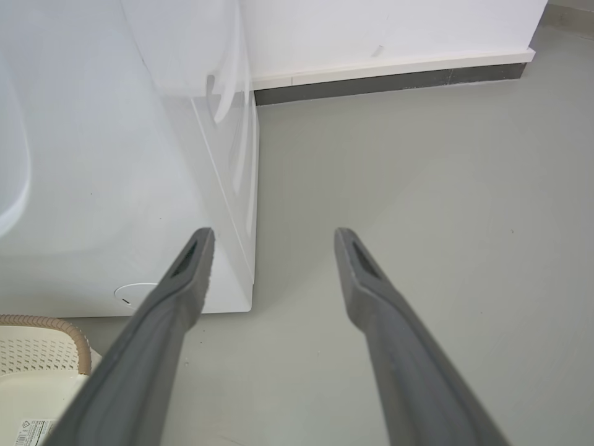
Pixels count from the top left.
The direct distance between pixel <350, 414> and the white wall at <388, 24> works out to 0.76 meters.
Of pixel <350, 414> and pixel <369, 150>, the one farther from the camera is pixel <369, 150>.
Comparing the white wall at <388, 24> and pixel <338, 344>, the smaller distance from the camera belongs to pixel <338, 344>.
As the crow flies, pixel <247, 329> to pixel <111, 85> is 0.38 meters.
